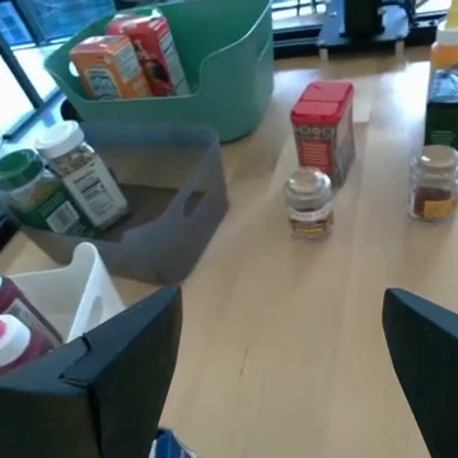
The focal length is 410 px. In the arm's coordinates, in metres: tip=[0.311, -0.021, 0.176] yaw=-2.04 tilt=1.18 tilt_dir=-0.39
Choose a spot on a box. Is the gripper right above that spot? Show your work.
Box: at (322, 108)
Going straight down, the gripper lands: below the image
Error right in the image ≈ 0.044 m
Error up in the image ≈ 0.280 m
Image right, in the arm's axes = (cos(yaw), sin(yaw)) = (cos(-2.04), sin(-2.04)) = (-0.452, -0.892)
Image up, in the arm's axes = (-sin(yaw), cos(yaw)) = (0.892, -0.452)
Move = error right × image right + error up × image up = 0.044 × (-0.452, -0.892) + 0.280 × (0.892, -0.452) = (0.230, -0.166) m
Target = tip + move = (0.311, -0.021) + (0.230, -0.166) = (0.541, -0.187) m
Length of the move = √(0.230² + (-0.166)²) = 0.284 m
Lined up (within 0.02 m)? 0.284 ≥ 0.02, so no
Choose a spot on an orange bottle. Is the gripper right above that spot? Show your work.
Orange bottle: at (452, 45)
Going straight down, the gripper lands: below the image
Error right in the image ≈ 0.180 m
Error up in the image ≈ 0.348 m
Image right, in the arm's axes = (cos(yaw), sin(yaw)) = (cos(-2.04), sin(-2.04)) = (-0.452, -0.892)
Image up, in the arm's axes = (-sin(yaw), cos(yaw)) = (0.892, -0.452)
Move = error right × image right + error up × image up = 0.180 × (-0.452, -0.892) + 0.348 × (0.892, -0.452) = (0.229, -0.318) m
Target = tip + move = (0.311, -0.021) + (0.229, -0.318) = (0.540, -0.339) m
Length of the move = √(0.229² + (-0.318)²) = 0.392 m
Lined up (within 0.02 m)? 0.392 ≥ 0.02, so no
